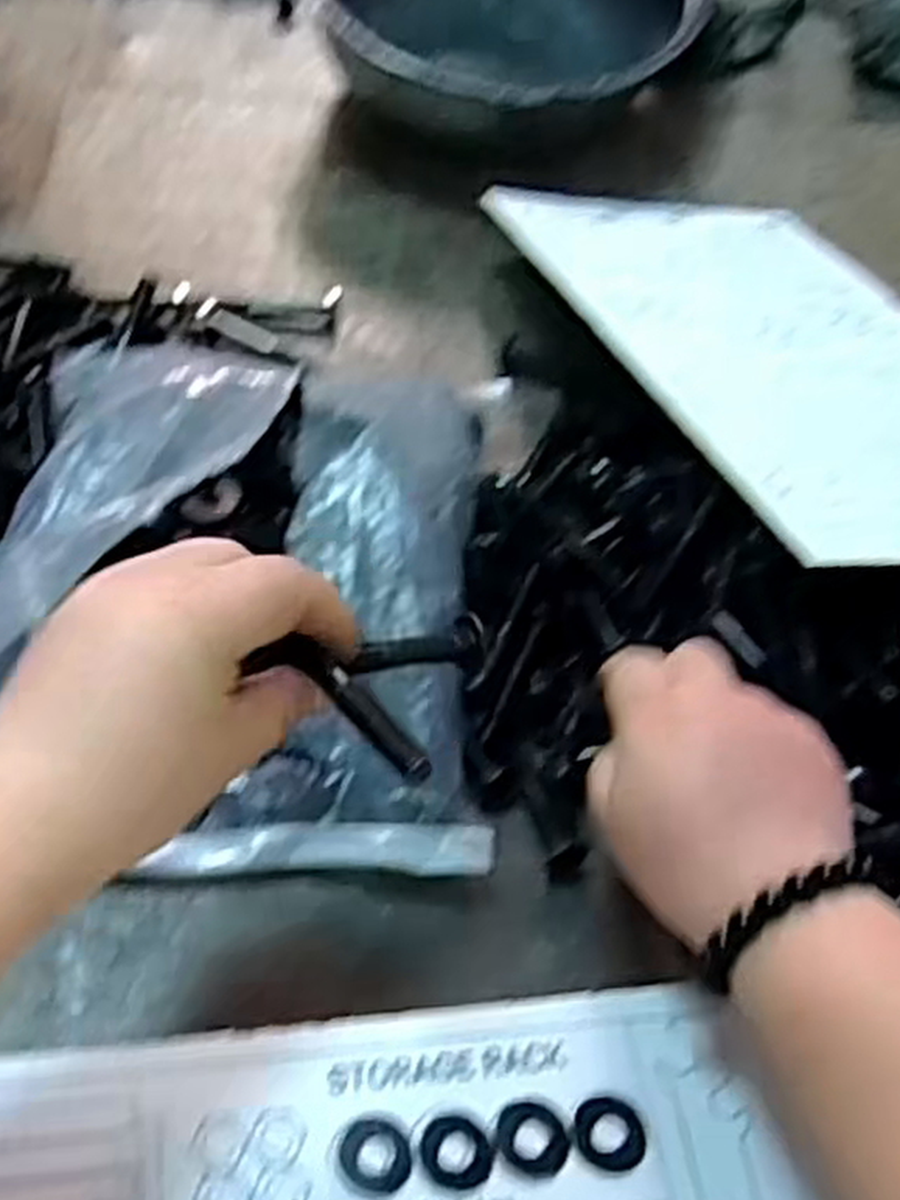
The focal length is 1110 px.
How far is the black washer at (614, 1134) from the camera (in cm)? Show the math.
Endpoints: (609, 1096), (610, 1173)
Real size ≈ 2.5 cm
Size in pixels = √((610 - 609)² + (1173 - 1096)²) = 77 px
Depth = focal length · real size / size in pixels = 1110 · 2.5 / 77 = 36.0 cm
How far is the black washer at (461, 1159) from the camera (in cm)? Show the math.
Endpoints: (454, 1114), (454, 1192)
Real size ≈ 2.5 cm
Size in pixels = 1192 - 1114 = 78 px
Depth = focal length · real size / size in pixels = 1110 · 2.5 / 78 = 35.6 cm
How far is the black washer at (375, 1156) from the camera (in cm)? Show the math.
Endpoints: (374, 1116), (374, 1196)
Real size ≈ 2.5 cm
Size in pixels = 1196 - 1116 = 80 px
Depth = focal length · real size / size in pixels = 1110 · 2.5 / 80 = 34.7 cm
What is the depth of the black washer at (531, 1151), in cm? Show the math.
Endpoints: (532, 1101), (532, 1179)
Real size ≈ 2.5 cm
Size in pixels = 1179 - 1101 = 78 px
Depth = focal length · real size / size in pixels = 1110 · 2.5 / 78 = 35.6 cm
